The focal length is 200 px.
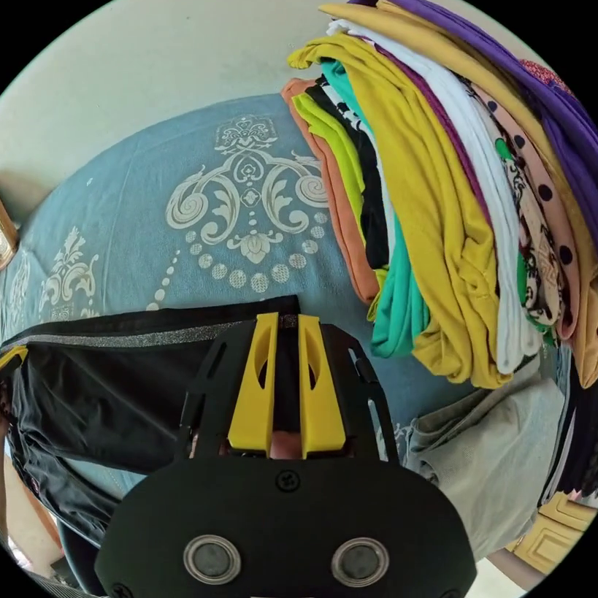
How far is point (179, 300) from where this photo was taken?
0.190 meters

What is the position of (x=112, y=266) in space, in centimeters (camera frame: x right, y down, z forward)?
(-24.9, -5.3, 20.5)

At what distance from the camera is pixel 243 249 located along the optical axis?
204 mm

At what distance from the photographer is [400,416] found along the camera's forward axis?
0.523 ft

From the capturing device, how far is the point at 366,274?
16.2 centimetres

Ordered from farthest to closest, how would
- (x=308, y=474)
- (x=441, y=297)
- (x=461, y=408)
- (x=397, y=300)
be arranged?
(x=461, y=408), (x=397, y=300), (x=441, y=297), (x=308, y=474)

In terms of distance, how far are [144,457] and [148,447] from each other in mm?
19

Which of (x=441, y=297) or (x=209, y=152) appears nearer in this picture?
(x=441, y=297)

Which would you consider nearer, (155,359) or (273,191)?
(155,359)

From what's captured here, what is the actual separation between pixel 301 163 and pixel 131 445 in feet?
1.305

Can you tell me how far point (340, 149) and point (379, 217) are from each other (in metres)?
0.092

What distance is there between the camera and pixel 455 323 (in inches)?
2.78

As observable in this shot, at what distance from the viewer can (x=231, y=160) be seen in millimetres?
242

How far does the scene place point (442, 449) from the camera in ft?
0.334

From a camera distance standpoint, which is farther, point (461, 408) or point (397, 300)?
point (461, 408)

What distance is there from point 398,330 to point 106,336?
0.296 meters

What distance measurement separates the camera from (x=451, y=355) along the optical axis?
70 millimetres

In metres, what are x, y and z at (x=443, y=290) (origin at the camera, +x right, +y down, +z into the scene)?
(0.060, -0.005, 0.074)

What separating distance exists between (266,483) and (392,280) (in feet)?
0.350

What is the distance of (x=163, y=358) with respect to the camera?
173 millimetres

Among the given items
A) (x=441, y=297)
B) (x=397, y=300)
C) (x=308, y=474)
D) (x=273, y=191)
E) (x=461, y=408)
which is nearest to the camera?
(x=308, y=474)

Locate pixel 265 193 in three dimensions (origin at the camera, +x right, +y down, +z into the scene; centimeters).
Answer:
(-3.8, -12.5, 22.4)

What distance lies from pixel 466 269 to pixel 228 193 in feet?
0.811
